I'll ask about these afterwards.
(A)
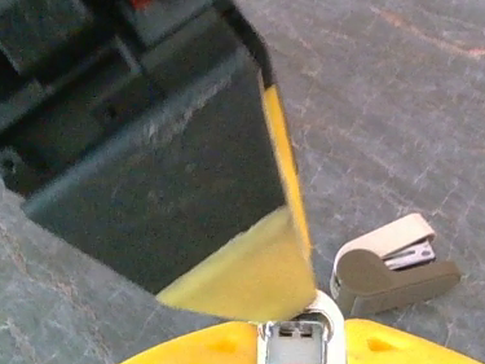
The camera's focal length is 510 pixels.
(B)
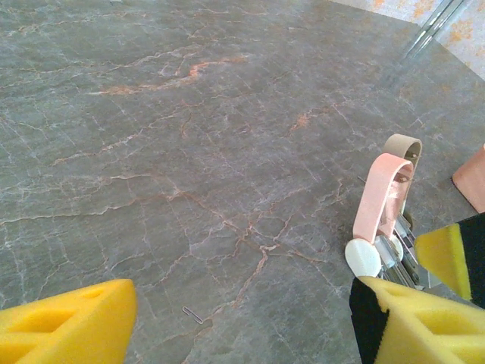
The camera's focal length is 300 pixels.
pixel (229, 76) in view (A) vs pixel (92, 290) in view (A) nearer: pixel (229, 76) in view (A)
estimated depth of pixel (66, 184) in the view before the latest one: 10.8 centimetres
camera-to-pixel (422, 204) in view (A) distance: 30.3 centimetres
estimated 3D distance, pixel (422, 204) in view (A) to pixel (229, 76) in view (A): 23.3 centimetres
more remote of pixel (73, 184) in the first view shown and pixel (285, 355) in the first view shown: pixel (73, 184) in the first view shown
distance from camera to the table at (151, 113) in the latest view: 22.7 centimetres
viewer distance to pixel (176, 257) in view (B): 16.6 centimetres
